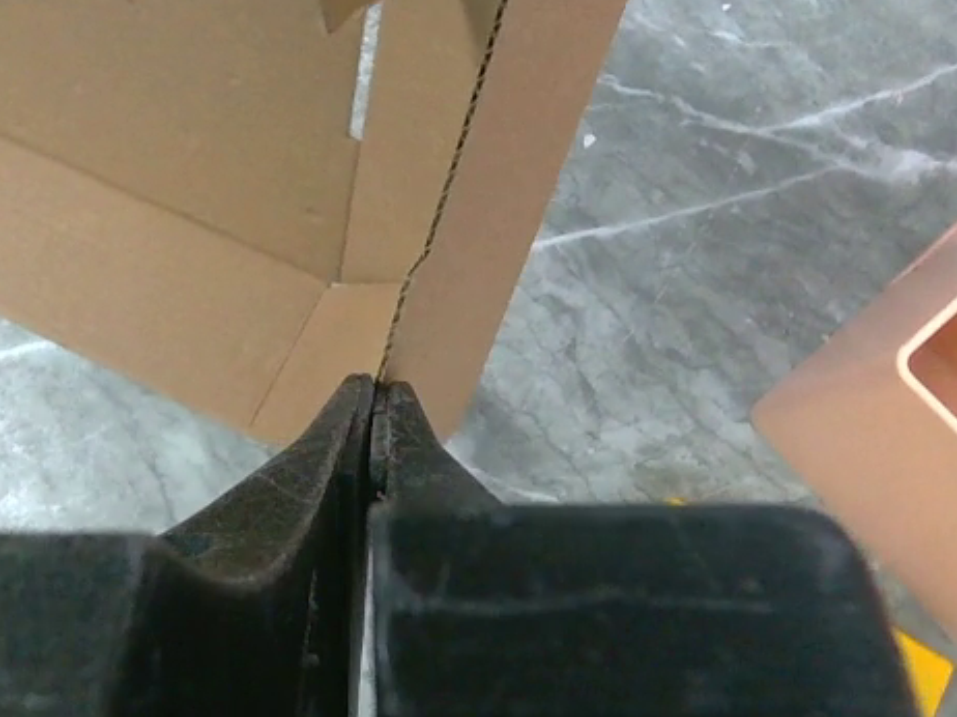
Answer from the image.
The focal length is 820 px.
If the cardboard at (46, 44) were picked up and set down at the box at (916, 421), it would have traveled across the image to the right.
Vertical direction in the photo, the box at (916, 421) to the cardboard at (46, 44): up.
